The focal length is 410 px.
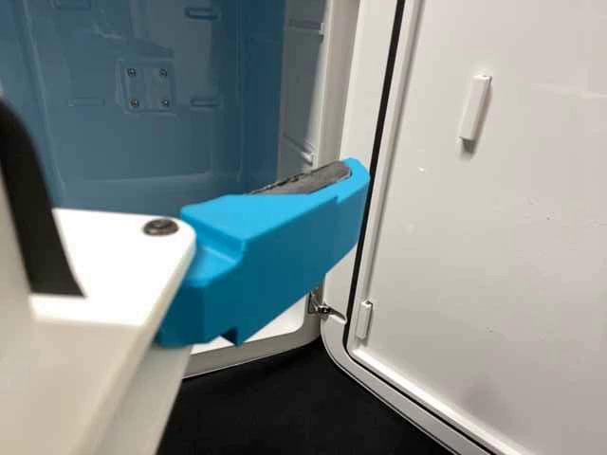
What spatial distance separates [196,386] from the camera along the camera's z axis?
13.45 inches

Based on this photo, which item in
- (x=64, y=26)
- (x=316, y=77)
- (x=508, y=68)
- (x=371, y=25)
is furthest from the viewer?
(x=64, y=26)

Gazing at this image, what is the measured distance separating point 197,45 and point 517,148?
335mm

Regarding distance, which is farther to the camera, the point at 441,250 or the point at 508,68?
the point at 441,250

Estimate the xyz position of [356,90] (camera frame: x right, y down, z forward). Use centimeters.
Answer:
(3.8, -9.4, 28.1)

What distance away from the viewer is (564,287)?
0.223 meters

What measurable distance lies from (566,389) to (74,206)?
17.90 inches

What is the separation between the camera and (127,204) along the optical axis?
18.46 inches

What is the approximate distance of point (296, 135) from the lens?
334 millimetres

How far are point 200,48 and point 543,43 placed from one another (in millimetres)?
331

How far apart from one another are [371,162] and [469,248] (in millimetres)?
86

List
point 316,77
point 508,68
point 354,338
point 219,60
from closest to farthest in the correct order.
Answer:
point 508,68 → point 316,77 → point 354,338 → point 219,60

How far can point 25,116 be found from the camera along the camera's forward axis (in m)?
0.390

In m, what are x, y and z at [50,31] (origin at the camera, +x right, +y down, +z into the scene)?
(-0.224, -0.178, 0.376)

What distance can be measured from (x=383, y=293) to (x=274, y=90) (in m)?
0.208

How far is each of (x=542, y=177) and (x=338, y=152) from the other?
13.6cm

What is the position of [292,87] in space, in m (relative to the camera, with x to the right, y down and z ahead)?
(-0.005, -0.113, 0.331)

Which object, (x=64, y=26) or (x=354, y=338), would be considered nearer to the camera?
(x=354, y=338)

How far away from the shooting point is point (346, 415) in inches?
12.63

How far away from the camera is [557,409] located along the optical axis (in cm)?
24.1

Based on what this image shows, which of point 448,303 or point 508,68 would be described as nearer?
point 508,68

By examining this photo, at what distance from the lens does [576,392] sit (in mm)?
232

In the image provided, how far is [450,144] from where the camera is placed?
24.6 centimetres
